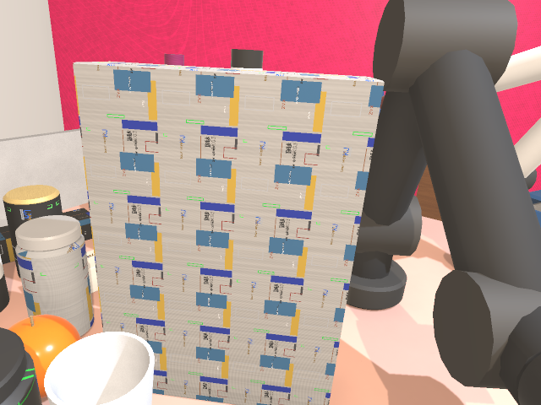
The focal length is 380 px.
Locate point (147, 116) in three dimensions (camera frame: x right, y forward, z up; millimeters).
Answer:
(-86, 262, 60)

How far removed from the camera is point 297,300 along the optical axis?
12.14 inches

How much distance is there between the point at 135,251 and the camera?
0.30 m

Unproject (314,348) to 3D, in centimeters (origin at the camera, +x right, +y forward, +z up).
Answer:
(3.7, 32.4, -12.4)

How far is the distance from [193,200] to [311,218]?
0.09 metres

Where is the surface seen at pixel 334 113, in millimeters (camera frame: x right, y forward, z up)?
(42, 254, 59)

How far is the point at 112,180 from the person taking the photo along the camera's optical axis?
0.923 feet

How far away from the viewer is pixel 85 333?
16.68 inches

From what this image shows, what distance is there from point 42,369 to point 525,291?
0.39m

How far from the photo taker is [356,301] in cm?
50.6

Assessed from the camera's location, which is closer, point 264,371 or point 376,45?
point 264,371

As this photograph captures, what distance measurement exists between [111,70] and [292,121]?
0.13 meters

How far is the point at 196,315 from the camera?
0.32 metres

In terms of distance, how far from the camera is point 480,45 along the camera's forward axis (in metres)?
0.33

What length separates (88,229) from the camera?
622 mm

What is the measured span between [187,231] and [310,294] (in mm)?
110

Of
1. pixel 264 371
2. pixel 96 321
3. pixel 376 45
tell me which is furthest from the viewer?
pixel 96 321

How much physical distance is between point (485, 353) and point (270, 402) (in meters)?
0.19

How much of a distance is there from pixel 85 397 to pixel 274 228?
0.18 m

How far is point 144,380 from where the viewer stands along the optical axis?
0.767 feet

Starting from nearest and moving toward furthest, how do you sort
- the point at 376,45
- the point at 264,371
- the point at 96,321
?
the point at 264,371 → the point at 376,45 → the point at 96,321

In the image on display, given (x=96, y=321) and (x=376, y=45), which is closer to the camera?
(x=376, y=45)
